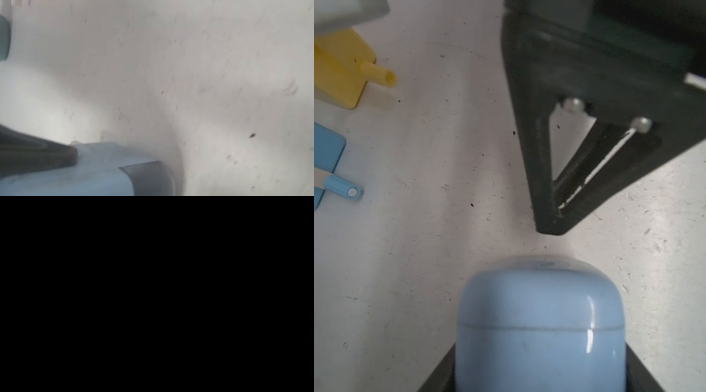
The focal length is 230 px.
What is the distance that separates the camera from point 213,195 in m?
0.105

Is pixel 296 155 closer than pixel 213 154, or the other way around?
pixel 296 155

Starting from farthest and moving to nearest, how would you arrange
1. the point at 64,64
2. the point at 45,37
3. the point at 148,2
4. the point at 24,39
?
the point at 24,39 → the point at 45,37 → the point at 64,64 → the point at 148,2

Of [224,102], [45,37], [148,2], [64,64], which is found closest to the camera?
[224,102]

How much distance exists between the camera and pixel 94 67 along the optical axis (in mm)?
184

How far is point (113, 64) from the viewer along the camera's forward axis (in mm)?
167

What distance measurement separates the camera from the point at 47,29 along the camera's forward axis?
25.7cm

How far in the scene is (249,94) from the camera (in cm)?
9.9

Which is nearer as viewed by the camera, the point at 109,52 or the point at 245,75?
the point at 245,75

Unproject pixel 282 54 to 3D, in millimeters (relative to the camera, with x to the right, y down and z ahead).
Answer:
(49, -15, 92)

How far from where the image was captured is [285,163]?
87 mm

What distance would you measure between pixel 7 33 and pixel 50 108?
0.674 feet

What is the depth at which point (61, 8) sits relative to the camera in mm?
234

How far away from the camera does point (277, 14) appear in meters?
0.095

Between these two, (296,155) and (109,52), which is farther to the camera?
(109,52)

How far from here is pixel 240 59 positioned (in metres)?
0.103

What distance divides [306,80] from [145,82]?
0.276 ft

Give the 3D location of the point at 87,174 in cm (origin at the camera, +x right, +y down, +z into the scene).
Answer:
(-3.1, 3.2, 9.7)

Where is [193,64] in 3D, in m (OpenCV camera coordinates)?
(0.019, -0.015, 0.120)

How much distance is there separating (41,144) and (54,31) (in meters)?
0.169

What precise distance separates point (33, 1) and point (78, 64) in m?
0.143

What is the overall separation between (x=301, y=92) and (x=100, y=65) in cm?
13.6

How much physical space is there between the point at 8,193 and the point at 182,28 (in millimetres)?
106
